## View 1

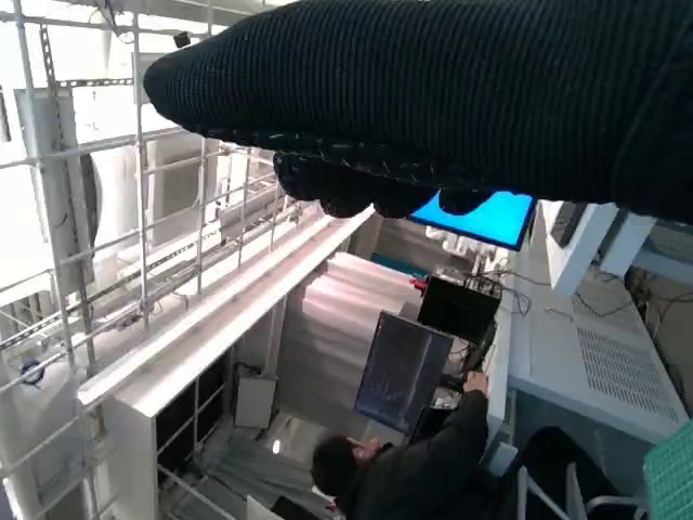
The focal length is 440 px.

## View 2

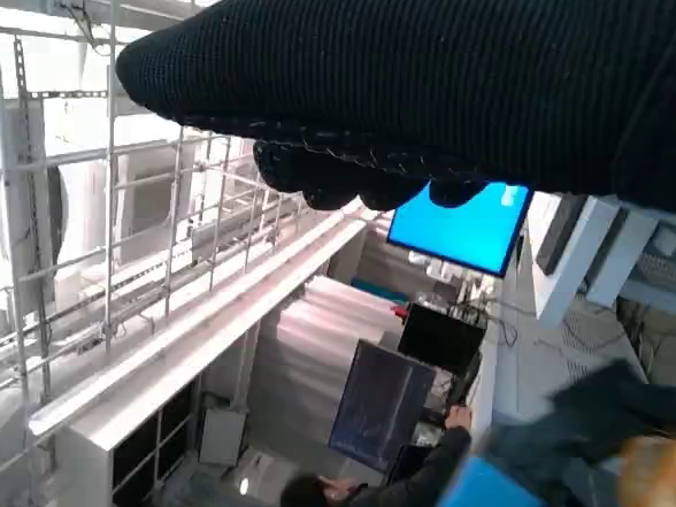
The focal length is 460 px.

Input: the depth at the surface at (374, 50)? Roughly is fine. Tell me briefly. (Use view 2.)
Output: That's 6 cm.
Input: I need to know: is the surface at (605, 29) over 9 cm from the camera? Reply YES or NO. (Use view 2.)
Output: NO
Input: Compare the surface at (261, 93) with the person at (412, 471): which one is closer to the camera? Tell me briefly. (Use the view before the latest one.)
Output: the surface at (261, 93)
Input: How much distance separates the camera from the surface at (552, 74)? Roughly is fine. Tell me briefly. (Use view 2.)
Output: 6 cm.
